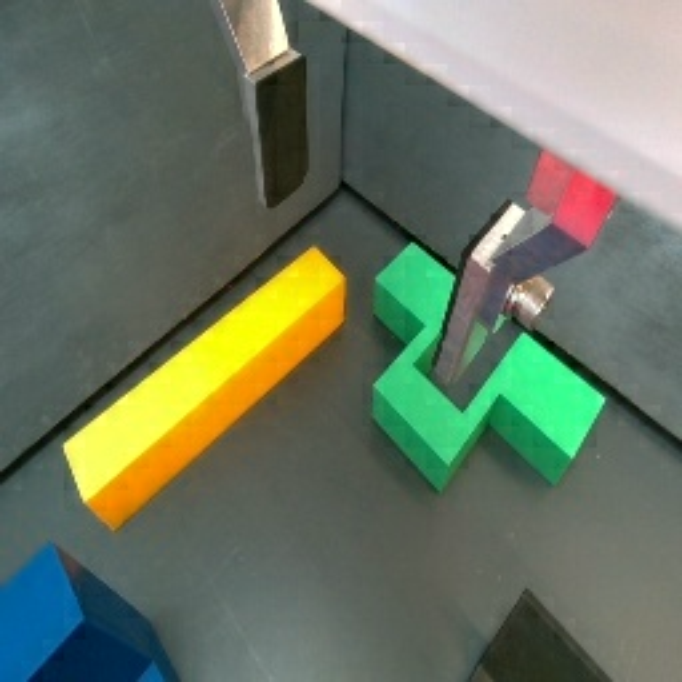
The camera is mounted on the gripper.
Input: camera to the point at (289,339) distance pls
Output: 0.300 meters
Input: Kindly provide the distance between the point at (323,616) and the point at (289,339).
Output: 0.137 meters
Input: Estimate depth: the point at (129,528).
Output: 0.264 meters
